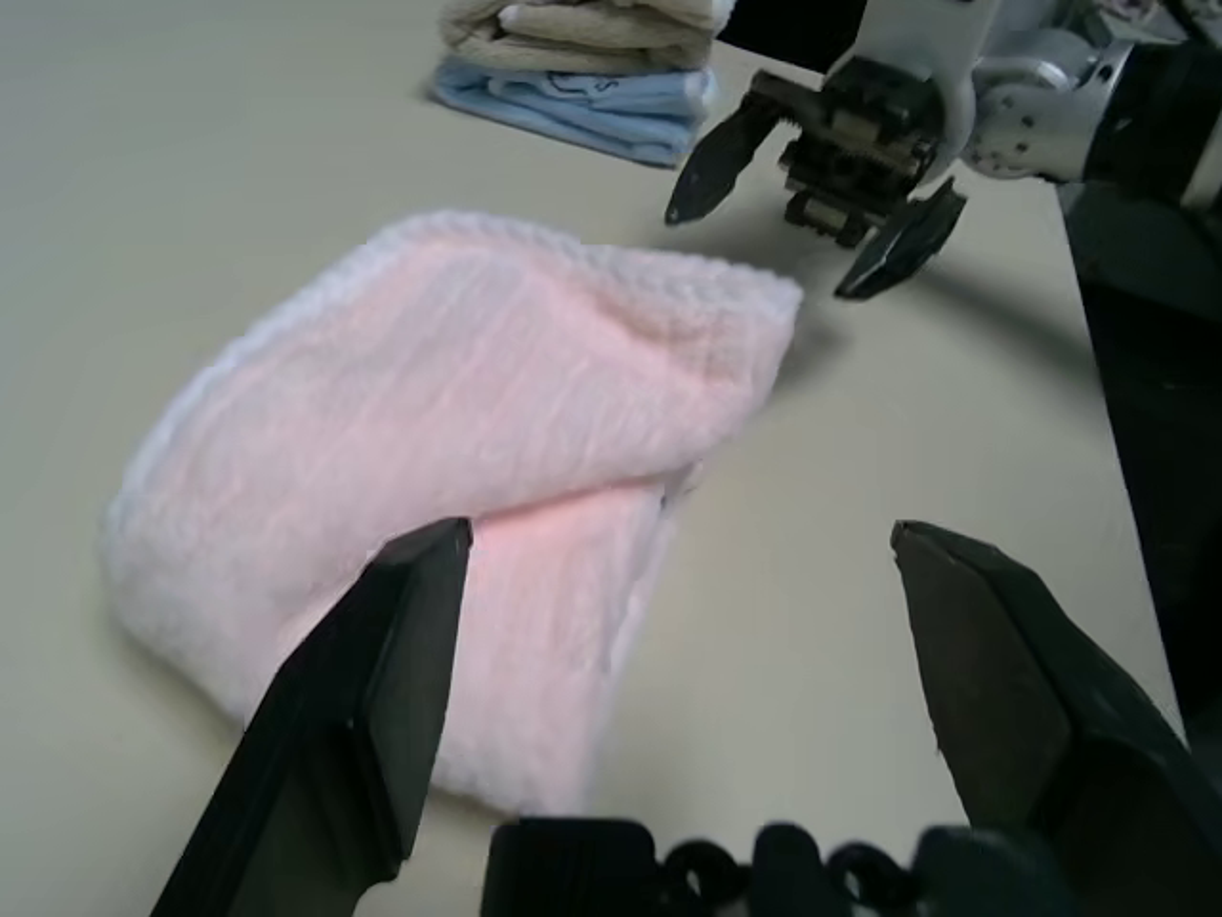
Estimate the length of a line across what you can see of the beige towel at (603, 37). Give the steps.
Physical span ≈ 15.6 cm
Endpoints: (443, 37), (713, 37)
Apparent span = 713 - 443 = 270 px
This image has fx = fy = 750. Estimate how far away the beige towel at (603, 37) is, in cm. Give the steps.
Depth = focal length * physical span / apparent span = 750 * 15.6 / 270 = 43.3 cm
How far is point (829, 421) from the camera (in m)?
0.323
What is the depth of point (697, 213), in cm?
30.7
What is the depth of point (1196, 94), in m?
0.286
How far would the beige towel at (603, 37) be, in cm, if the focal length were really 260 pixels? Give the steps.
Depth = focal length * physical span / apparent span = 260 * 15.6 / 270 = 15.0 cm
